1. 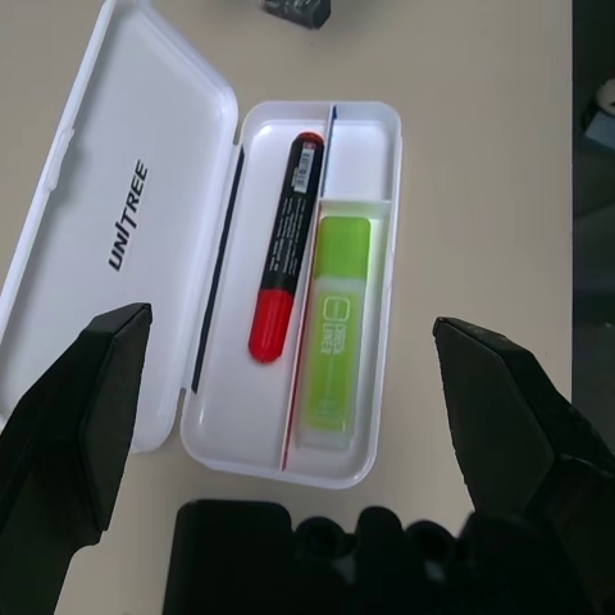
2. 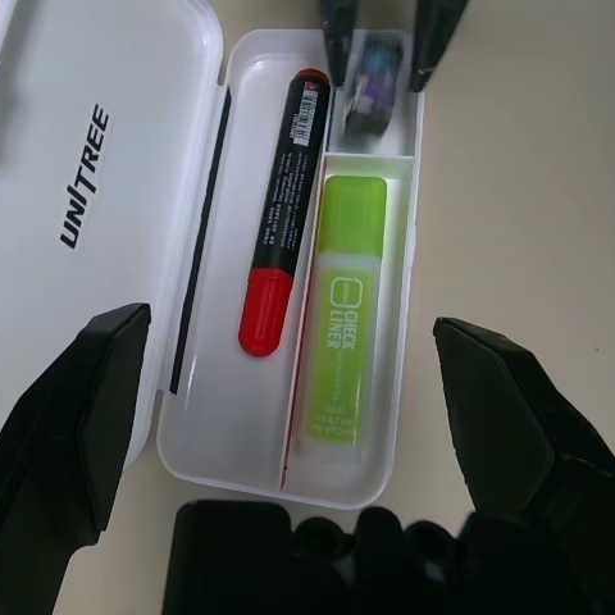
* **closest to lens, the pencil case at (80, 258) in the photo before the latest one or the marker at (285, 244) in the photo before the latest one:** the pencil case
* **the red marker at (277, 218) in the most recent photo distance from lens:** 20.2 centimeters
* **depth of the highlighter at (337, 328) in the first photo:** 23.3 centimeters
